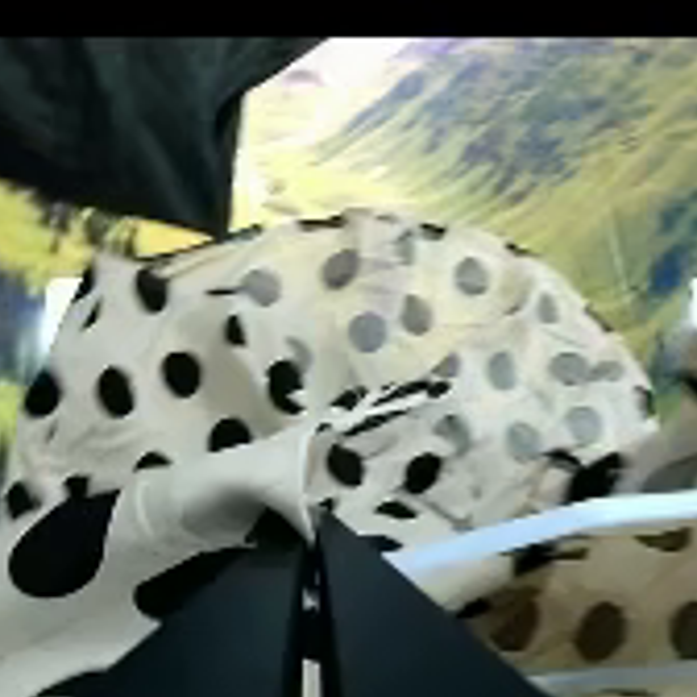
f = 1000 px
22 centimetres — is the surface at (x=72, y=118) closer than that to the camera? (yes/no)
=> No
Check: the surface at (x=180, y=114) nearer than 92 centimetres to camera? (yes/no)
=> Yes
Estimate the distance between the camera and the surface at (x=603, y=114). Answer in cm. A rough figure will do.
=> The surface at (x=603, y=114) sits about 79 centimetres away.
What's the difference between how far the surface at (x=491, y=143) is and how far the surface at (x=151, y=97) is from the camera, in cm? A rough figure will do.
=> About 21 centimetres further away.
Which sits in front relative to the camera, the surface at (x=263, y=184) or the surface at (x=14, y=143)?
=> The nearer one is the surface at (x=14, y=143).
